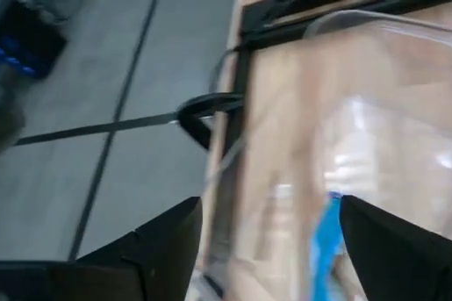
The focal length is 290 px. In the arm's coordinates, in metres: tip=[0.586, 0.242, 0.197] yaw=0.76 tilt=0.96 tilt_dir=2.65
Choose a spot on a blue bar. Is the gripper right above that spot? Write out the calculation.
Blue bar: pixel (324, 254)
Spot straight below the gripper: (344, 278)
Error right in the picture: about -0.013 m
Error up in the picture: about 0.019 m
Picture right, in the arm's axes = (cos(yaw), sin(yaw)) = (cos(0.76), sin(0.76)) = (0.725, 0.689)
Picture up, in the arm's axes = (-sin(yaw), cos(yaw)) = (-0.689, 0.725)
Move = error right * picture right + error up * picture up = -0.013 * (0.725, 0.689) + 0.019 * (-0.689, 0.725) = (-0.023, 0.005) m
New position = tip + move = (0.586, 0.242) + (-0.023, 0.005) = (0.563, 0.247) m
Distance to move = sqrt((-0.023)^2 + 0.005^2) = 0.024 m
Lined up (within 0.02 m)? 0.024 >= 0.02, so no
